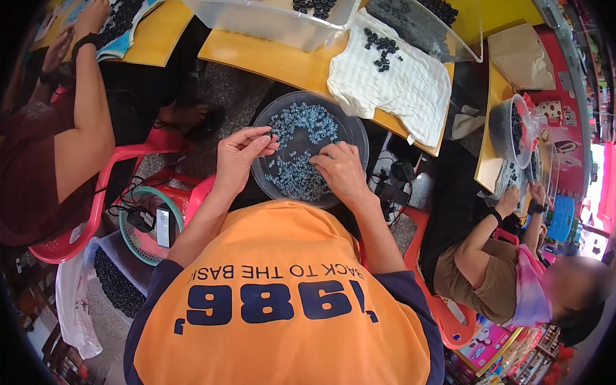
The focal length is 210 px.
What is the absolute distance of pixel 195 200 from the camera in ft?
1.221

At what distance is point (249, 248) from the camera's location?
26.7 centimetres

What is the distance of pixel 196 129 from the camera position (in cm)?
76.0

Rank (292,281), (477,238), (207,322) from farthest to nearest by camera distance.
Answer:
(477,238) > (292,281) > (207,322)

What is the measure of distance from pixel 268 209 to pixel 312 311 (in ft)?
0.692

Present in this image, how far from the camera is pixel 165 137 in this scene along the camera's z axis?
618mm

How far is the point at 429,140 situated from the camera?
43.9 cm

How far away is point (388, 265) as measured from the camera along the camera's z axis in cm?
38.3

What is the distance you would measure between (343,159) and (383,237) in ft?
0.554

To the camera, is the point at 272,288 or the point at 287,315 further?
the point at 272,288

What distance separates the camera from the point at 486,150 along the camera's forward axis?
454 mm

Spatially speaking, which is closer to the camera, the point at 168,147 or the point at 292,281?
the point at 292,281

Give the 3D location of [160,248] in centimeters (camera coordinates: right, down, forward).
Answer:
(-50.4, 19.4, 56.9)

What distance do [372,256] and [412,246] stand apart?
486mm

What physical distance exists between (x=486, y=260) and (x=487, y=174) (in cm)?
25.7

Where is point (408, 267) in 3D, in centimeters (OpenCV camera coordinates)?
(40.6, 30.8, 75.3)

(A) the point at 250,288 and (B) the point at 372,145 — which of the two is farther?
(B) the point at 372,145

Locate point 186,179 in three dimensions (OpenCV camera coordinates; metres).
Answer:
(-0.531, -0.053, 0.815)

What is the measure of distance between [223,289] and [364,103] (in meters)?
0.392

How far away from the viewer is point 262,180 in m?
0.419

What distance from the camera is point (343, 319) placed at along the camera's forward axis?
19.1 centimetres

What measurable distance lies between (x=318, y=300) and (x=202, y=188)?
0.312m

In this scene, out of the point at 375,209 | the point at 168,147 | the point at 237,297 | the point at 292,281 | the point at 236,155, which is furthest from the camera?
the point at 168,147
